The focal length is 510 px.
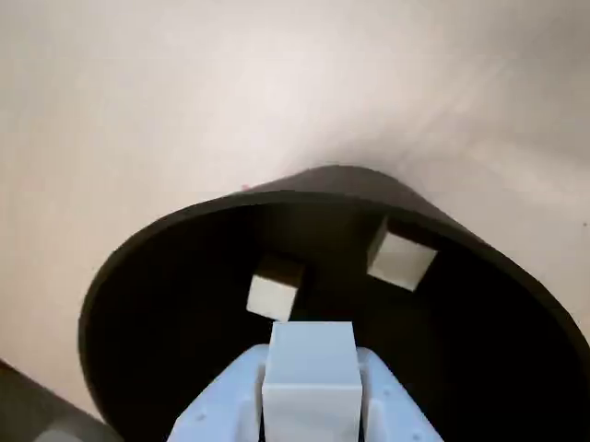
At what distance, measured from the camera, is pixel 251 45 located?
0.184 m

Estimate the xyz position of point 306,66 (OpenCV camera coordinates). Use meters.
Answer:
(-0.010, -0.057, 0.184)

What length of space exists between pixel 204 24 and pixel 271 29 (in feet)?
0.095

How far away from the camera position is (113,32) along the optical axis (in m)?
0.192

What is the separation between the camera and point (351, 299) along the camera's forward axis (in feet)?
0.711

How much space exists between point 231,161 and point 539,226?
0.129 m

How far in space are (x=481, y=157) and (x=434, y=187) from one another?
0.072 ft

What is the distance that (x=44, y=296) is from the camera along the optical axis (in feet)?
0.903

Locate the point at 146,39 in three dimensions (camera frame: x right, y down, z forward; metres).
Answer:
(-0.080, -0.077, 0.191)

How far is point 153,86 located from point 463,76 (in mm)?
128

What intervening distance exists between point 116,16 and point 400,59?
12.5 centimetres

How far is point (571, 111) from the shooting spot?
0.171 metres

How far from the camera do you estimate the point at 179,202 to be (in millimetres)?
219

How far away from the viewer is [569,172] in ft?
0.589

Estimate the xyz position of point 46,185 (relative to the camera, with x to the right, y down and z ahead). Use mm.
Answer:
(-158, -18, 238)

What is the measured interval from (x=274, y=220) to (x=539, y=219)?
4.28 inches

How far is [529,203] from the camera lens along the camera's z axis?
0.188 m

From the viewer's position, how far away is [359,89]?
0.184 m
